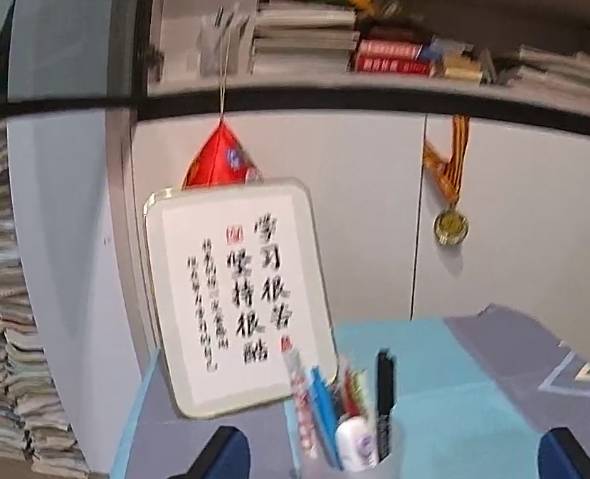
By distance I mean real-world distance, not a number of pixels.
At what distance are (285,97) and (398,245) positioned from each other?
0.34 meters

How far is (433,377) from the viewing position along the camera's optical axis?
19.15 inches

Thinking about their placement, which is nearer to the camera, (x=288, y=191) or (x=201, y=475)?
(x=201, y=475)

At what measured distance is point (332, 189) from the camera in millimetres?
758

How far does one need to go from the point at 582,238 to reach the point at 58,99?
0.95 metres

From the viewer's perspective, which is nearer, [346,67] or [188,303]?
[188,303]

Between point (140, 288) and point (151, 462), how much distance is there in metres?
0.48

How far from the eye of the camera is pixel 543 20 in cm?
89.0

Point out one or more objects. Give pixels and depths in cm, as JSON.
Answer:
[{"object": "white correction-tape case", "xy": [356, 444], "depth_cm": 27.1}, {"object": "framed calligraphy board", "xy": [238, 295], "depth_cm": 47.1}, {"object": "medal", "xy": [451, 227], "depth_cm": 75.1}, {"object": "black marker", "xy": [383, 405], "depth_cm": 28.6}, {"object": "red ornament", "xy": [220, 159], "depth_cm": 67.3}]

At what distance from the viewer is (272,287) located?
1.588ft

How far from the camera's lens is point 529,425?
380 mm

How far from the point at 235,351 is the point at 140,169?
0.45 m

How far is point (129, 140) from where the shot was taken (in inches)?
29.35

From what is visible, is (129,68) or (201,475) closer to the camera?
(201,475)

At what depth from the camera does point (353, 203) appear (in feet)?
2.51

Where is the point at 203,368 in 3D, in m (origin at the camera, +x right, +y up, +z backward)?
(-0.102, -0.131, -0.445)

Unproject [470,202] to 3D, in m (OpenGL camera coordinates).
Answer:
(0.317, 0.075, -0.754)

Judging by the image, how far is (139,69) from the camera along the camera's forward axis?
0.72 meters
